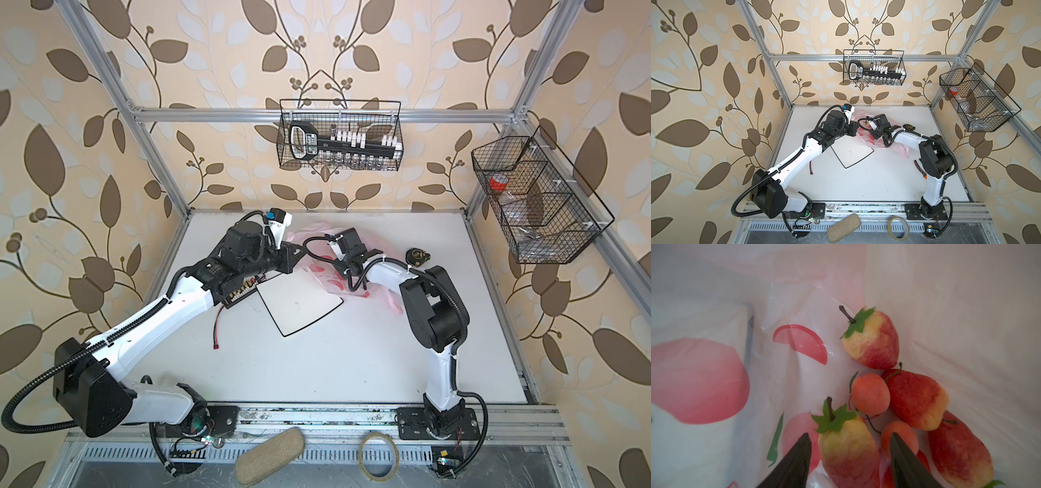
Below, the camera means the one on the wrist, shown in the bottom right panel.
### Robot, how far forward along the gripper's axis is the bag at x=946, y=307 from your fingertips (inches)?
Approx. 7.5 in.

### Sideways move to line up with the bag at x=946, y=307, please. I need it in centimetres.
My estimate is 17.2 cm right.

